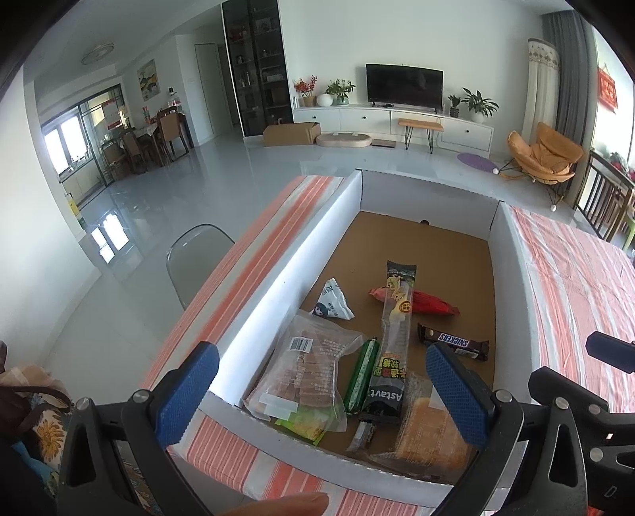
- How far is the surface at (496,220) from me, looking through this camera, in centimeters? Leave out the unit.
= 34.5
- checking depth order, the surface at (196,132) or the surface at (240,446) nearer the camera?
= surface at (240,446)
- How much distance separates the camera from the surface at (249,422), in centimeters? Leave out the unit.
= 14.8
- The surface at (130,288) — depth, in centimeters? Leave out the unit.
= 130.9
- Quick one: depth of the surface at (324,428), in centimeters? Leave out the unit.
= 20.1
